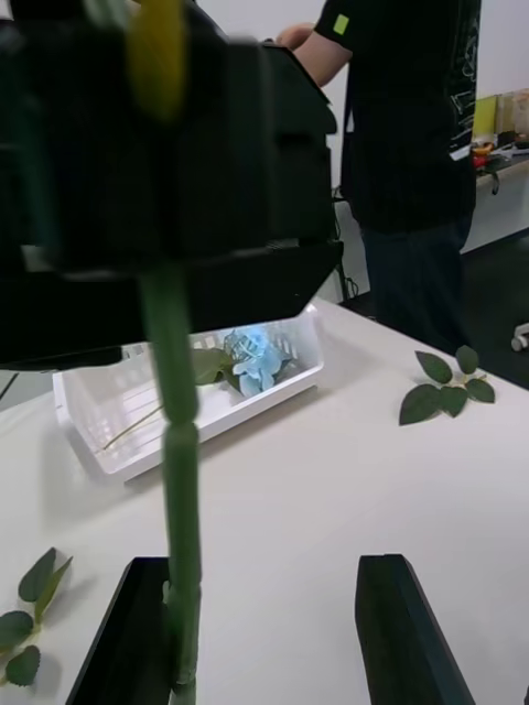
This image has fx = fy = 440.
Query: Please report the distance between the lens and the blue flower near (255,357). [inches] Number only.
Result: 24.5
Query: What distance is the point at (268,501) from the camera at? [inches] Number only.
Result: 18.8
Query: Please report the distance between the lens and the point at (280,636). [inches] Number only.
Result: 13.7
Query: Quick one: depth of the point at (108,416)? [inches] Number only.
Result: 27.6
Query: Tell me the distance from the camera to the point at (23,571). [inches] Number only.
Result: 18.8
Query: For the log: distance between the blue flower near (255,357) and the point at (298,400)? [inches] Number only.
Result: 3.5
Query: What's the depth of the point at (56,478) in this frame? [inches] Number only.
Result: 24.0
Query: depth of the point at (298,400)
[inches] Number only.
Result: 24.9
